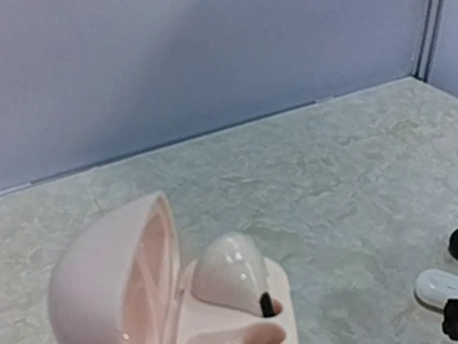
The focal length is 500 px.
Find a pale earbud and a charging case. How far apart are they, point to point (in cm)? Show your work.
Pale earbud: pixel (229, 277), depth ≈ 8.4 cm
Charging case: pixel (132, 328), depth ≈ 6.8 cm
Gap in the image plane ≈ 1.5 cm
Depth gap = 8.4 - 6.8 = 1.6 cm
Distance = √(gap in the image plane² + depth gap²) = √(1.5² + 1.6²) = 2.2 cm
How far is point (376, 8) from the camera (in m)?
0.826
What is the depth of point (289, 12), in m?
0.719
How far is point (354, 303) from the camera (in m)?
0.437
